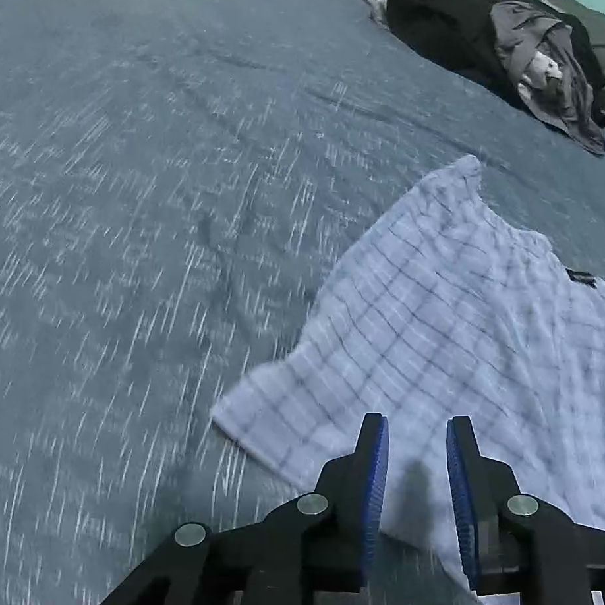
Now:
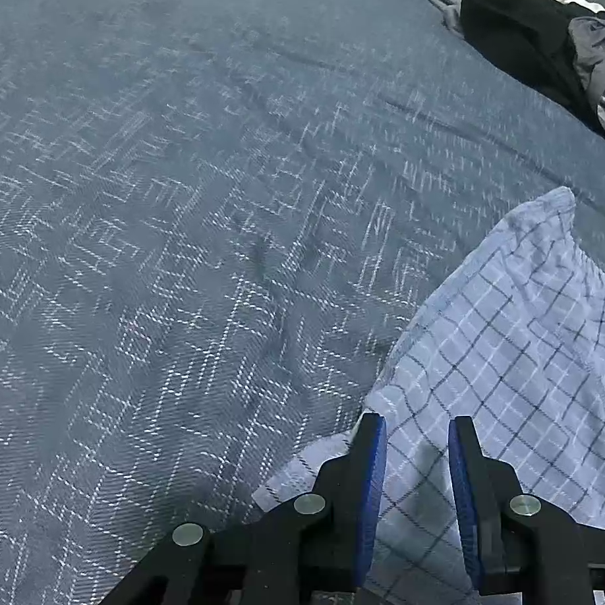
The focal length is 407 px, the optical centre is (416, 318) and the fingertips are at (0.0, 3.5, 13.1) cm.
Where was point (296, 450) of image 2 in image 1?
[242, 375]
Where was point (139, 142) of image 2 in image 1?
[102, 143]
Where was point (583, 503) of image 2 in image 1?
[500, 419]
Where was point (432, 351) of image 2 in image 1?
[351, 291]
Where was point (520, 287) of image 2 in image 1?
[429, 240]
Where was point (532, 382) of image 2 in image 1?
[440, 315]
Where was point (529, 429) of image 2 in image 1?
[442, 356]
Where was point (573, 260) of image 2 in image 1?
[479, 217]
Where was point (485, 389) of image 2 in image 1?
[399, 323]
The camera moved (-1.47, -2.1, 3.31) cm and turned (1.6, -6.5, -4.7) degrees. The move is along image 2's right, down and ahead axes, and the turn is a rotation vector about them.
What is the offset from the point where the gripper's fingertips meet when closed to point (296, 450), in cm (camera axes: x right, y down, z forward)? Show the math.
Match in image 1: (242, 375)
Lens distortion: noticeable, but triangulation still works here
With the camera's turn undone = (242, 375) rotated by (-1.6, 6.5, 4.7) degrees = (289, 372)
Shift in y = 372 - 450 = -78 px
Pixels from centre = 372 - 318 = 54 px
Depth = (focal length * move down - pixels from centre * move ahead) / shift = (407 * (-2.1) - 54 * 3.31) / (-78) = (-854.7 - 178.74) / (-78) = -1033.44 / (-78) = 13.2 cm
Right of the camera ~ -4.2 cm
Down from the camera ~ 4.6 cm
Offset = (right, down, depth) - fingertips = (-4.2, 4.6, 13.2) - (0.0, 3.5, 13.1) = (-4.2, 1.1, 0.1) cm
Between the fingers? maybe
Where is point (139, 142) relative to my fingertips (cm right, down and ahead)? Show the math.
Match in image 1: (102, 143)
Lens distortion: too large to triangulate
Depth ~ 14.7 cm
Right of the camera ~ -13.2 cm
Down from the camera ~ -8.4 cm
Offset = (right, down, depth) - fingertips = (-13.2, -8.4, 14.7) - (0.0, 3.5, 13.1) = (-13.2, -11.9, 1.6) cm
Between the fingers? no
